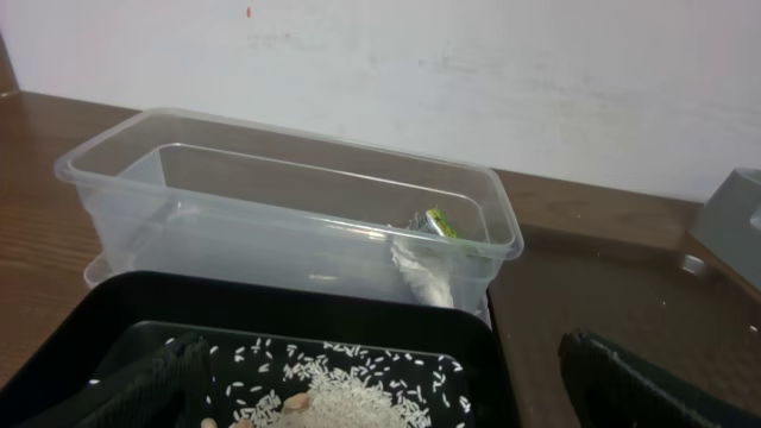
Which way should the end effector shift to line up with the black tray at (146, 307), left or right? Left.
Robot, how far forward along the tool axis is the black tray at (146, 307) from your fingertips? 5.6 in.
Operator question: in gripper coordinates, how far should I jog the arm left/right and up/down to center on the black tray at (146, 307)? Left by 6.5 in, down by 4.1 in.
